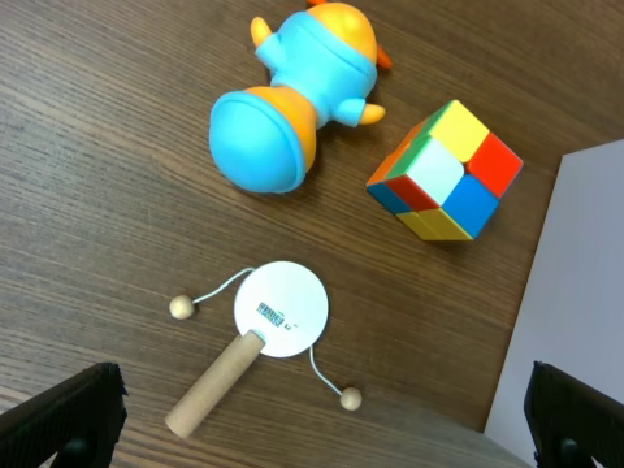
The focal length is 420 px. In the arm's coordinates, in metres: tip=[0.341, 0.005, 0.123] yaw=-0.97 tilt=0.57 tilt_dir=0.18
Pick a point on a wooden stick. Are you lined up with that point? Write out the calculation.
Wooden stick: at (241, 352)
Where the gripper would land: (262, 314)
Offset right in the image ≈ -0.010 m
Offset up in the image ≈ -0.018 m
Image right, in the arm's axes = (cos(yaw), sin(yaw)) = (cos(-0.97), sin(-0.97)) = (0.565, -0.825)
Image up, in the arm's axes = (-sin(yaw), cos(yaw)) = (0.825, 0.565)
Move = offset right · image right + offset up · image up = -0.010 · (0.565, -0.825) + (-0.018) · (0.825, 0.565) = (-0.020, -0.002) m
New position = tip + move = (0.341, 0.005) + (-0.020, -0.002) = (0.321, 0.003) m
Length of the move = √((-0.020)² + (-0.002)²) = 0.02010 m
Lined up (within 0.02 m)? 0.02010 ≥ 0.02, so no
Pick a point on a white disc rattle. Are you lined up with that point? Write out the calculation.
White disc rattle: at (281, 303)
Where the gripper would land: (262, 314)
Offset right in the image ≈ 0.010 m
Offset up in the image ≈ 0.006 m
Image right, in the arm's axes = (cos(yaw), sin(yaw)) = (cos(-0.97), sin(-0.97)) = (0.565, -0.825)
Image up, in the arm's axes = (-sin(yaw), cos(yaw)) = (0.825, 0.565)
Move = offset right · image right + offset up · image up = 0.010 · (0.565, -0.825) + 0.006 · (0.825, 0.565) = (0.011, -0.005) m
New position = tip + move = (0.341, 0.005) + (0.011, -0.005) = (0.352, 0.000) m
Length of the move = √(0.011² + (-0.005)²) = 0.012 m
Lined up (within 0.02 m)? 0.012 < 0.02, so yes
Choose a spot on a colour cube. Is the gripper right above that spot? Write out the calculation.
Colour cube: at (440, 182)
Where the gripper would land: (262, 314)
Offset right in the image ≈ 0.079 m
Offset up in the image ≈ 0.066 m
Image right, in the arm's axes = (cos(yaw), sin(yaw)) = (cos(-0.97), sin(-0.97)) = (0.565, -0.825)
Image up, in the arm's axes = (-sin(yaw), cos(yaw)) = (0.825, 0.565)
Move = offset right · image right + offset up · image up = 0.079 · (0.565, -0.825) + 0.066 · (0.825, 0.565) = (0.099, -0.028) m
New position = tip + move = (0.341, 0.005) + (0.099, -0.028) = (0.440, -0.023) m
Length of the move = √(0.099² + (-0.028)²) = 0.103 m
Lined up (within 0.02 m)? 0.103 ≥ 0.02, so no
